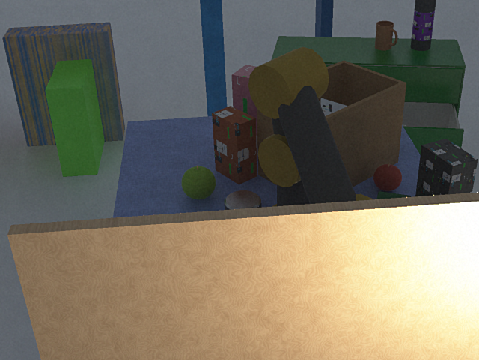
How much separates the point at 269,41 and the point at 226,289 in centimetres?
411.6

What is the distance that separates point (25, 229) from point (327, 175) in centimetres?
57.3

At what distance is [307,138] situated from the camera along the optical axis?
4.014 feet

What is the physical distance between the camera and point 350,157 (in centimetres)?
156.9

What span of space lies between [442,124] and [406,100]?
0.715 ft

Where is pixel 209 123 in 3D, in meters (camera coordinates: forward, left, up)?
(1.940, 0.085, 0.163)

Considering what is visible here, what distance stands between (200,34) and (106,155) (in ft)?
5.970

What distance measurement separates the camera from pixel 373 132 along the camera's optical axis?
1.592 meters

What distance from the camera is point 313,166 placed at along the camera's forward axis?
3.950 ft

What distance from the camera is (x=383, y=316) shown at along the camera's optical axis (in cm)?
90.3

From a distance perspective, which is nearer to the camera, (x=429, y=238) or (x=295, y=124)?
(x=429, y=238)

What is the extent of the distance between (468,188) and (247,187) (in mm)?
520

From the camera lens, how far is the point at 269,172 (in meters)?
1.374

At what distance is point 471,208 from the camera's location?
819 mm

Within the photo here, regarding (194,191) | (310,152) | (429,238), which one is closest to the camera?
(429,238)

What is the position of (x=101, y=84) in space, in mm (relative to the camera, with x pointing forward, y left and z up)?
(3434, 706, 488)

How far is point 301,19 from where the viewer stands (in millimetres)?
5201

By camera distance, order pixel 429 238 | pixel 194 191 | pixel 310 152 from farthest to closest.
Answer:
1. pixel 194 191
2. pixel 310 152
3. pixel 429 238

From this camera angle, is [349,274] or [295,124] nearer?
[349,274]

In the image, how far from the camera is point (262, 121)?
5.225ft

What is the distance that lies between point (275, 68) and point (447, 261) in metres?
0.532

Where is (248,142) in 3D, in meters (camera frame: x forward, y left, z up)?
(1.611, -0.021, 0.091)
